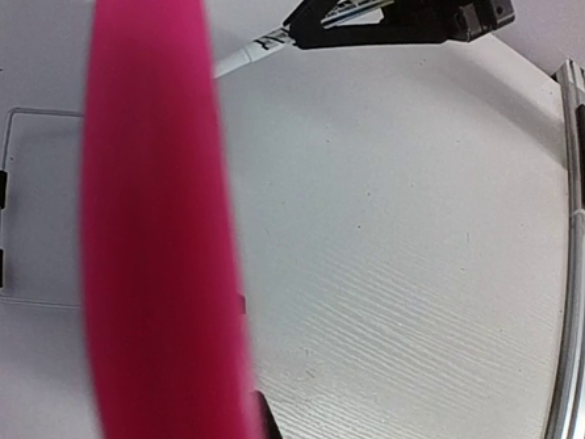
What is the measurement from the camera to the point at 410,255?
0.380 meters

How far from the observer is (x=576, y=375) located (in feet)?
1.241

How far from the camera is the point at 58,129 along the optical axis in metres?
0.319

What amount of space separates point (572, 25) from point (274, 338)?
0.640m

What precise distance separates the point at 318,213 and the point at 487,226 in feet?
0.607

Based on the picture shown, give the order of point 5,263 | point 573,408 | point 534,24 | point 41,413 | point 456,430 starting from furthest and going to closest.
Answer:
1. point 534,24
2. point 573,408
3. point 456,430
4. point 5,263
5. point 41,413

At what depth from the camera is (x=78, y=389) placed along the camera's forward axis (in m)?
0.253

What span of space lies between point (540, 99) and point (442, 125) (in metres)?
0.238

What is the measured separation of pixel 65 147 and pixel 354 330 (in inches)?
10.46

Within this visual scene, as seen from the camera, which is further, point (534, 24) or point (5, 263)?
point (534, 24)

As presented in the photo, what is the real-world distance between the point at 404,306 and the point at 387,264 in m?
0.038

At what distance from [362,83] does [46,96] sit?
309mm

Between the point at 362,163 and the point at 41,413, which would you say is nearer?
the point at 41,413

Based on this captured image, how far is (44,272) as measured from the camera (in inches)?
10.80

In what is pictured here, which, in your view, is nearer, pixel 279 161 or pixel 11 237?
pixel 11 237

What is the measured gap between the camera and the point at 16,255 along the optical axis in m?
0.271

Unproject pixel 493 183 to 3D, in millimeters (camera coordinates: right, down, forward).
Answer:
(219, -35, 454)

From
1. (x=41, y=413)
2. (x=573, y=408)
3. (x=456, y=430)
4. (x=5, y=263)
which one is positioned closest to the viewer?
(x=41, y=413)

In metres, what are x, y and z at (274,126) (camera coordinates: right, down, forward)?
(-0.016, -0.082, 0.389)

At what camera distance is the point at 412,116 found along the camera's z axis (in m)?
0.453

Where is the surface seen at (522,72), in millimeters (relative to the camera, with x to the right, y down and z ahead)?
(348, -206, 584)

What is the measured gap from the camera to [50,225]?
288 millimetres

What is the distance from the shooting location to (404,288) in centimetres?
36.4
